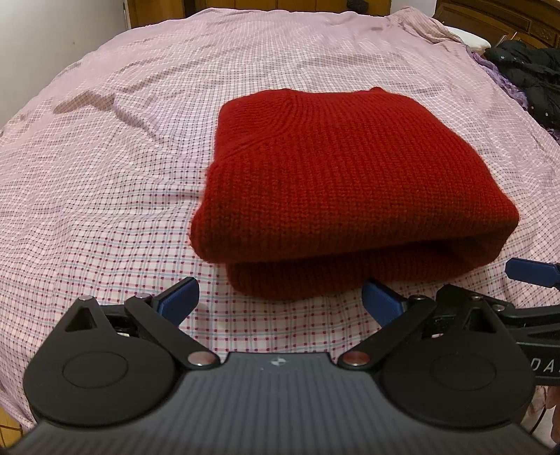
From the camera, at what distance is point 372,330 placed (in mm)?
151

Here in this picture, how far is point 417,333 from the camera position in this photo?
0.073 metres

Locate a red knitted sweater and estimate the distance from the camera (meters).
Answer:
[343,182], 0.135 meters

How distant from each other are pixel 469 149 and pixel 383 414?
18.2 cm

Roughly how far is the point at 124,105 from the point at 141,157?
151mm

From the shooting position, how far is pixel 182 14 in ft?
6.842

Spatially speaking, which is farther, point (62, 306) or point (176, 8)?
point (176, 8)

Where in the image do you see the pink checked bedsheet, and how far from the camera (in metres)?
(104, 174), 0.245 metres

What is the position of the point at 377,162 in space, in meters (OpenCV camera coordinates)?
(0.055, -0.033, 0.141)

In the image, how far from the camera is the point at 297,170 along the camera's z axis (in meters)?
0.142

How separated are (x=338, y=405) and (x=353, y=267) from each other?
11.7cm

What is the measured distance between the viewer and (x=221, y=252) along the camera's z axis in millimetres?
132

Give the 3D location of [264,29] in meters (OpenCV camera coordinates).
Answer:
(-0.055, -0.621, 0.690)

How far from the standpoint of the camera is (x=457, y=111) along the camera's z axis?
35.6cm

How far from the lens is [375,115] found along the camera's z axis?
0.572 ft

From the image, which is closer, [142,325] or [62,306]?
[142,325]

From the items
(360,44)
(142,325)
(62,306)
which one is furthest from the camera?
(360,44)

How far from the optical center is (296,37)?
0.604 m

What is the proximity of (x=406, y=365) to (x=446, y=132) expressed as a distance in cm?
17.3
